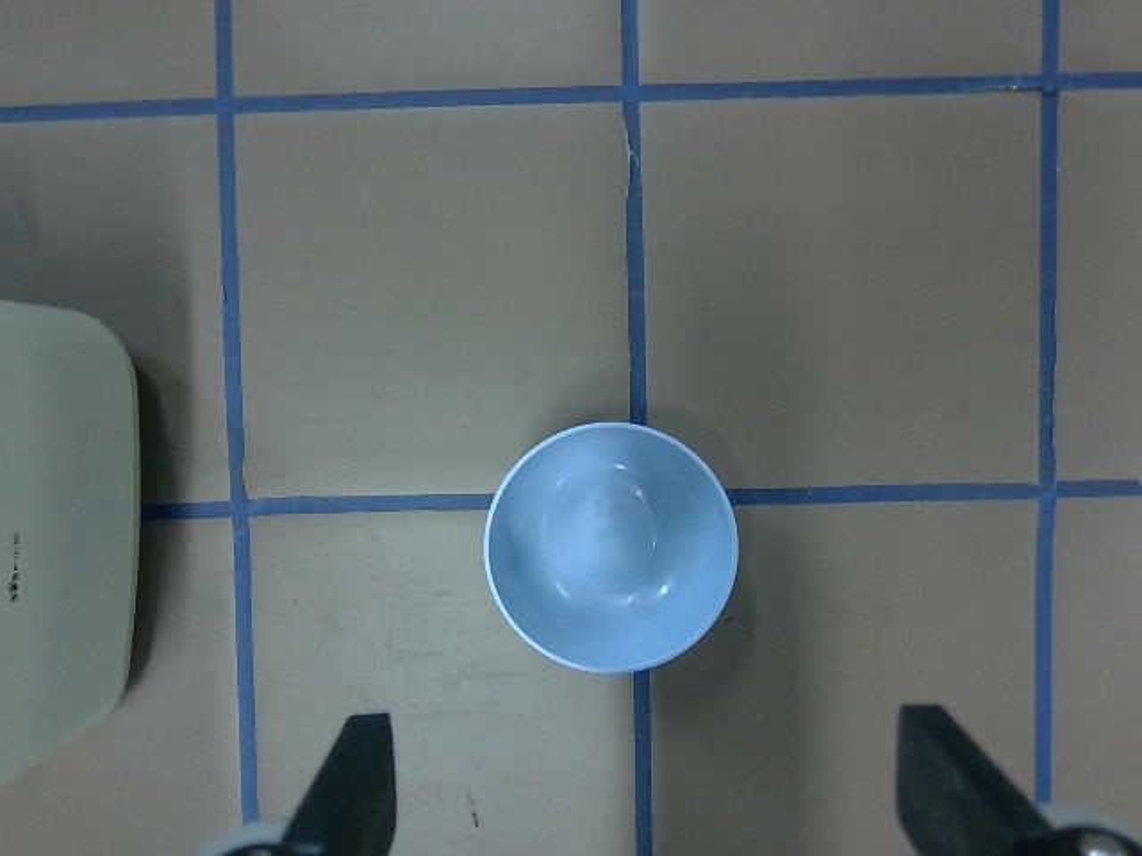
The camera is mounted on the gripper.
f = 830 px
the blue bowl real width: 13.7 cm.
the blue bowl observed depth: 49.2 cm.
